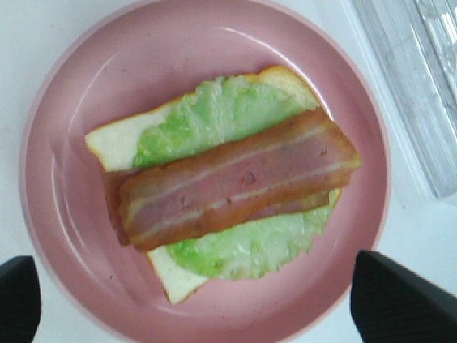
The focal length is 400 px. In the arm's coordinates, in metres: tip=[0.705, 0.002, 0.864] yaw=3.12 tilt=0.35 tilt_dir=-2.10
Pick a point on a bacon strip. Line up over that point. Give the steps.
Bacon strip: pixel (207, 192)
Where the gripper would land: (160, 225)
Gap right in the picture ≈ 0.026 m
Gap up in the picture ≈ 0.019 m
Picture right, in the arm's axes = (cos(yaw), sin(yaw)) = (cos(3.12), sin(3.12)) = (-1.000, 0.022)
Picture up, in the arm's axes = (-sin(yaw), cos(yaw)) = (-0.022, -1.000)
Move = gap right × picture right + gap up × picture up = 0.026 × (-1.000, 0.022) + 0.019 × (-0.022, -1.000) = (-0.026, -0.018) m
Target = tip + move = (0.705, 0.002) + (-0.026, -0.018) = (0.679, -0.016) m
Distance to move = √((-0.026)² + (-0.018)²) = 0.032 m
Lined up to begin with (within 0.02 m)? 0.032 ≥ 0.02, so no
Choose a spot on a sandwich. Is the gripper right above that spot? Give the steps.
Sandwich: pixel (225, 178)
Where the gripper would land: (160, 225)
Gap right in the picture ≈ 0.035 m
Gap up in the picture ≈ 0.026 m
Picture right, in the arm's axes = (cos(yaw), sin(yaw)) = (cos(3.12), sin(3.12)) = (-1.000, 0.022)
Picture up, in the arm's axes = (-sin(yaw), cos(yaw)) = (-0.022, -1.000)
Move = gap right × picture right + gap up × picture up = 0.035 × (-1.000, 0.022) + 0.026 × (-0.022, -1.000) = (-0.036, -0.025) m
Target = tip + move = (0.705, 0.002) + (-0.036, -0.025) = (0.669, -0.023) m
Distance to move = √((-0.036)² + (-0.025)²) = 0.044 m
Lined up (within 0.02 m)? 0.044 ≥ 0.02, so no
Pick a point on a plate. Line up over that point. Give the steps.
Plate: pixel (147, 54)
Where the gripper would land: (160, 225)
Gap right in the picture ≈ -0.005 m
Gap up in the picture ≈ 0.096 m
Picture right, in the arm's axes = (cos(yaw), sin(yaw)) = (cos(3.12), sin(3.12)) = (-1.000, 0.022)
Picture up, in the arm's axes = (-sin(yaw), cos(yaw)) = (-0.022, -1.000)
Move = gap right × picture right + gap up × picture up = -0.005 × (-1.000, 0.022) + 0.096 × (-0.022, -1.000) = (0.003, -0.096) m
Target = tip + move = (0.705, 0.002) + (0.003, -0.096) = (0.708, -0.094) m
Distance to move = √(0.003² + (-0.096)²) = 0.096 m
Lined up to begin with (within 0.02 m)? 0.096 ≥ 0.02, so no
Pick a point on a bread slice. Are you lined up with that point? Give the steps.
Bread slice: pixel (112, 142)
Where the gripper would land: (160, 225)
Gap right in the picture ≈ -0.026 m
Gap up in the picture ≈ 0.044 m
Picture right, in the arm's axes = (cos(yaw), sin(yaw)) = (cos(3.12), sin(3.12)) = (-1.000, 0.022)
Picture up, in the arm's axes = (-sin(yaw), cos(yaw)) = (-0.022, -1.000)
Move = gap right × picture right + gap up × picture up = -0.026 × (-1.000, 0.022) + 0.044 × (-0.022, -1.000) = (0.025, -0.045) m
Target = tip + move = (0.705, 0.002) + (0.025, -0.045) = (0.730, -0.043) m
Distance to move = √(0.025² + (-0.045)²) = 0.051 m
Lined up (within 0.02 m)? 0.051 ≥ 0.02, so no
